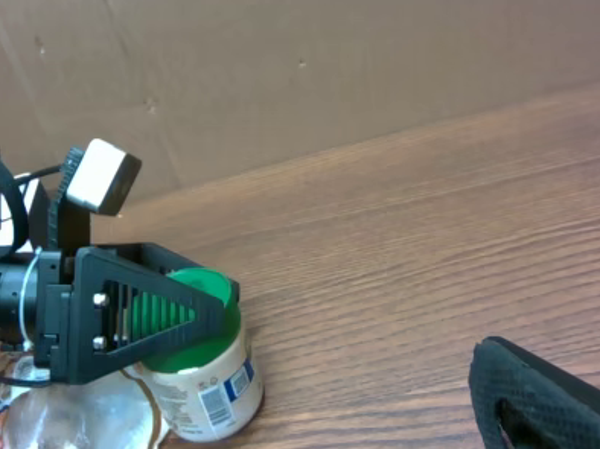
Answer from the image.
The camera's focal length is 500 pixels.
offset from gripper axis to the small white jar seen at (204, 382)	2 centimeters left, 15 centimeters down
the small white jar seen at (204, 382) ahead of fingertips along the approach axis	13 centimeters
